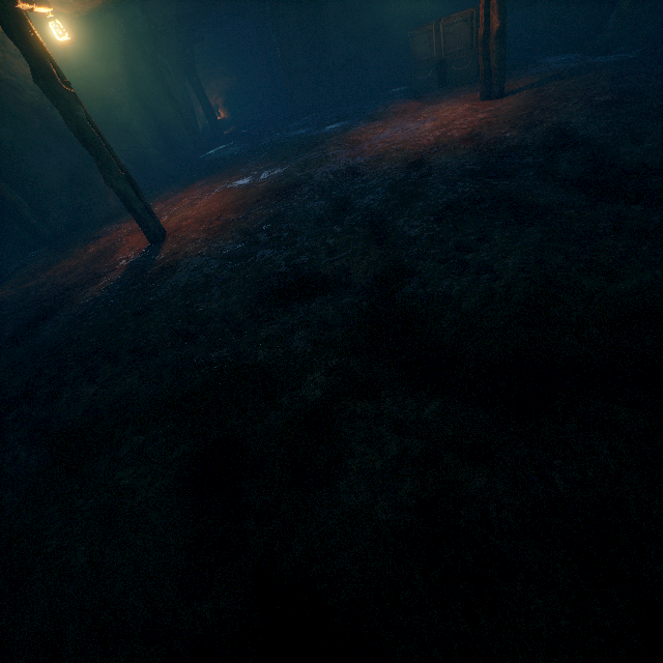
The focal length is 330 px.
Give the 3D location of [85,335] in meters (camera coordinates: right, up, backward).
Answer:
(-3.38, -0.05, -4.55)

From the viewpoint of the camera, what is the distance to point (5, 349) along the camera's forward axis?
5.35m

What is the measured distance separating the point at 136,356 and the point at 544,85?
10307mm

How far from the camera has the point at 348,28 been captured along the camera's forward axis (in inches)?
534

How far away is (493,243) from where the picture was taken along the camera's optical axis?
12.1 ft

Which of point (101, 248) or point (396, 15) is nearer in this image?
point (101, 248)

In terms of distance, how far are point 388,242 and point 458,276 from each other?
1.28 meters

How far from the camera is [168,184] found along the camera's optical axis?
11836 mm

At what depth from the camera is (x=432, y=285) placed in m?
3.42

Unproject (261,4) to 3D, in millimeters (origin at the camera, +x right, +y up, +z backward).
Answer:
(-2853, 13333, -13523)

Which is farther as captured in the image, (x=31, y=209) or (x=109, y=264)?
(x=31, y=209)

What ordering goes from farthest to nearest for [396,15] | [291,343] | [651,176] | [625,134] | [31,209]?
[396,15] > [31,209] > [625,134] > [651,176] > [291,343]

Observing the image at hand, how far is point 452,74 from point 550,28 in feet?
12.1

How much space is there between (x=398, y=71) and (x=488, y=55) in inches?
285

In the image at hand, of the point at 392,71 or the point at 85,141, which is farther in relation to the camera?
the point at 392,71

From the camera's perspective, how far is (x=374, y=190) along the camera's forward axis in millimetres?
5891

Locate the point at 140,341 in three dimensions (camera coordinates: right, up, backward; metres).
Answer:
(-2.38, -0.12, -4.13)

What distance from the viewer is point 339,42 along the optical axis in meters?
13.6

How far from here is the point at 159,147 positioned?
1482 centimetres

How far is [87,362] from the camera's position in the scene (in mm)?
4016

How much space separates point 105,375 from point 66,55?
1261 centimetres

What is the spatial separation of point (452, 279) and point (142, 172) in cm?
1430

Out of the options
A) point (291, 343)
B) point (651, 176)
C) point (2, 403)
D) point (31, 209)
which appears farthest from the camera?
point (31, 209)
